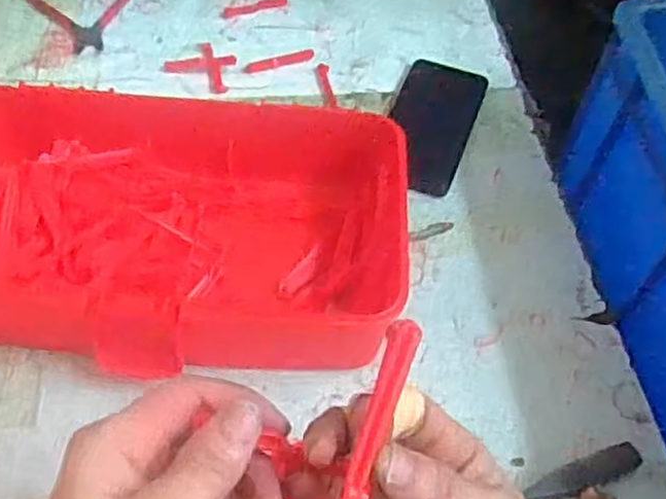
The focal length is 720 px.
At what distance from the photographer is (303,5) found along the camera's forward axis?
794mm

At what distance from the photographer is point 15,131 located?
1.865 ft

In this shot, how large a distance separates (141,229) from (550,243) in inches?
13.35

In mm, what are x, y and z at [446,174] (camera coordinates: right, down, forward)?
(101, -67, 653)

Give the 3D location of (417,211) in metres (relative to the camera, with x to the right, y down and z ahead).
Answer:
(0.072, -0.033, 0.625)

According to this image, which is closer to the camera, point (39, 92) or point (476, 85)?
point (39, 92)

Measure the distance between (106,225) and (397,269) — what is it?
0.781 feet

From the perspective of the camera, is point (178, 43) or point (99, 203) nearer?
point (99, 203)

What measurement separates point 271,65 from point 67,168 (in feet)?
0.803

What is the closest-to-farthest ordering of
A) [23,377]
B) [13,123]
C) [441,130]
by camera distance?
[23,377] → [13,123] → [441,130]

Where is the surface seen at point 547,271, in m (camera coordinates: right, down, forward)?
(0.174, 0.018, 0.601)

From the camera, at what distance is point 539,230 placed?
624 millimetres

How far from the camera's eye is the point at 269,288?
0.553 metres

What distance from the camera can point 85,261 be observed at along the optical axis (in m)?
0.541

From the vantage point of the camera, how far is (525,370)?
0.544 metres

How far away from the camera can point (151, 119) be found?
1.968ft

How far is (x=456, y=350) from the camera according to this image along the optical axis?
0.553 meters

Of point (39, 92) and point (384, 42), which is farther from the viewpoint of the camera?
point (384, 42)

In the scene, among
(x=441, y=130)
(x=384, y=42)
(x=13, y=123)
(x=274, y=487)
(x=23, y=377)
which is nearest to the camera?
(x=274, y=487)

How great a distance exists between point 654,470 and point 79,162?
48.7 centimetres

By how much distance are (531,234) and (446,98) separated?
172 mm

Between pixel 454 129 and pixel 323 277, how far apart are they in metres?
0.225

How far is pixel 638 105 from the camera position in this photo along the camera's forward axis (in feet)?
1.879
